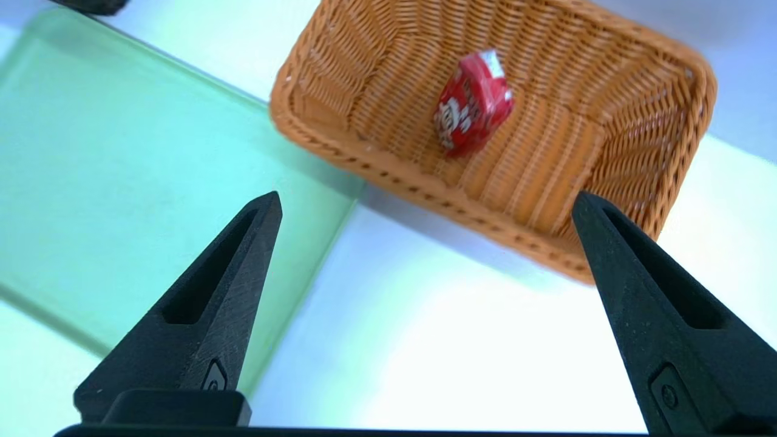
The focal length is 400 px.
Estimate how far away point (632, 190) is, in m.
0.297
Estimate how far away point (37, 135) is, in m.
0.385
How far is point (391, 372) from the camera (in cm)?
34.3
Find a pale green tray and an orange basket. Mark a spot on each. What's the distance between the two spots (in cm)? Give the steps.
Pale green tray: at (144, 149), depth ≈ 38.0 cm
Orange basket: at (603, 129), depth ≈ 36.3 cm
Gap across the image ≈ 43.7 cm
Depth gap = 38.0 - 36.3 = 1.7 cm
Distance = √(gap across the image² + depth gap²) = √(43.7² + 1.7²) = 43.7 cm
